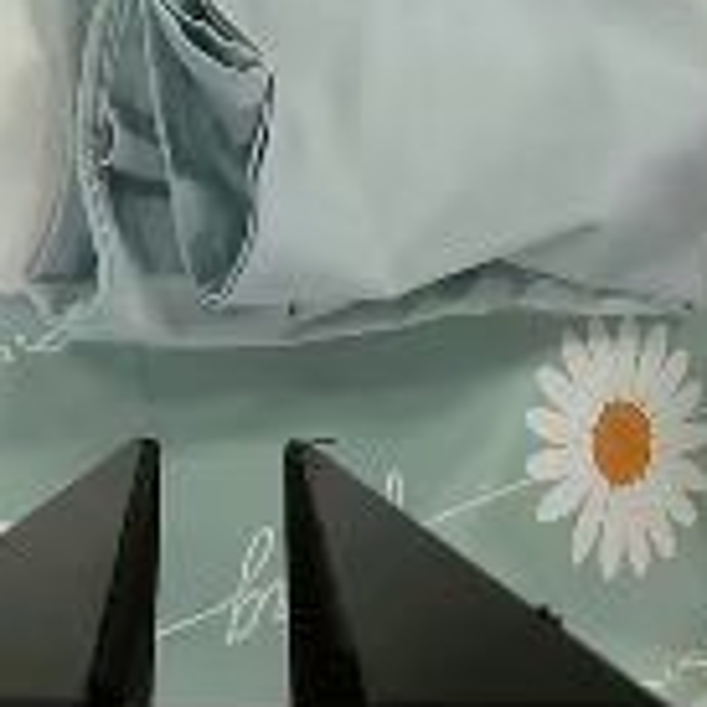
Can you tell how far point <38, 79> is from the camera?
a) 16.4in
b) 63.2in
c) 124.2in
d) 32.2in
a) 16.4in
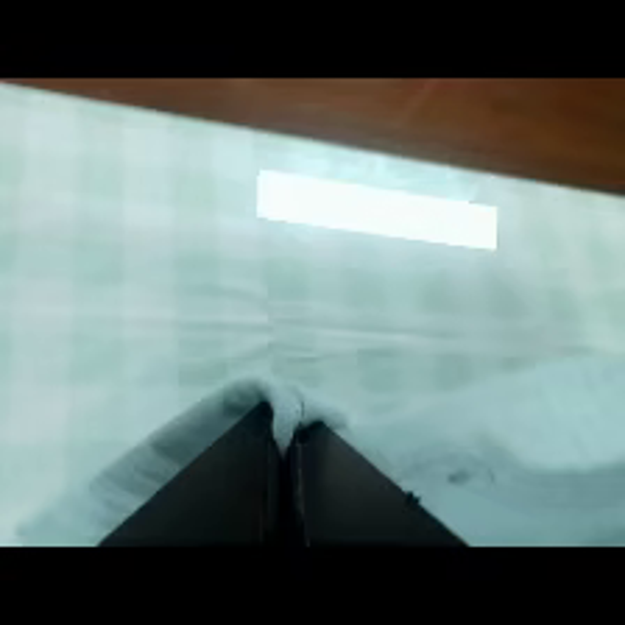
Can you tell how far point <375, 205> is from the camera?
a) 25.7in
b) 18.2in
a) 25.7in
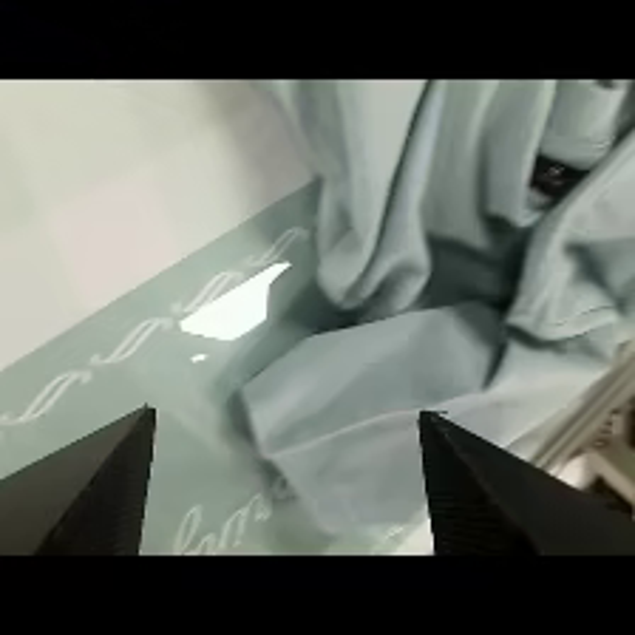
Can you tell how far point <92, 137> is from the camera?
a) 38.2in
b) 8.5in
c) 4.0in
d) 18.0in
b) 8.5in
